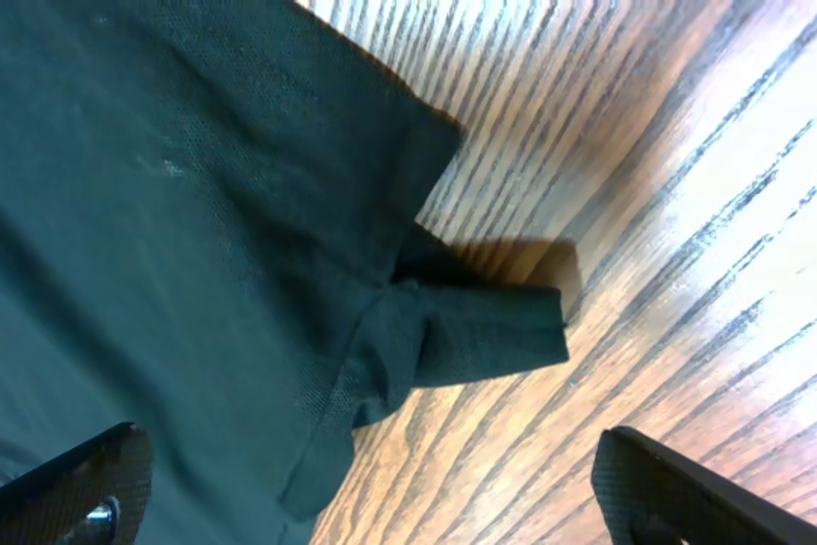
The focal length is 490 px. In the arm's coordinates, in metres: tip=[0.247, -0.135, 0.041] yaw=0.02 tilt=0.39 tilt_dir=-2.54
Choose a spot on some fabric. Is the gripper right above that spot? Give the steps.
Fabric: pixel (173, 273)
Where the gripper would land: (428, 307)
Gap right in the picture ≈ -0.088 m
Gap up in the picture ≈ -0.013 m (measured in the arm's xy plane; from this camera angle, the point appears above the landing spot)
Picture right, in the arm's axes = (cos(yaw), sin(yaw)) = (cos(0.02), sin(0.02)) = (1.000, 0.020)
Picture up, in the arm's axes = (-sin(yaw), cos(yaw)) = (-0.020, 1.000)
Move = gap right * picture right + gap up * picture up = -0.088 * (1.000, 0.020) + (-0.013) * (-0.020, 1.000) = (-0.088, -0.015) m
Target = tip + move = (0.247, -0.135) + (-0.088, -0.015) = (0.159, -0.150) m
Length of the move = sqrt((-0.088)^2 + (-0.015)^2) = 0.089 m
Lined up (within 0.02 m)? 0.089 >= 0.02, so no
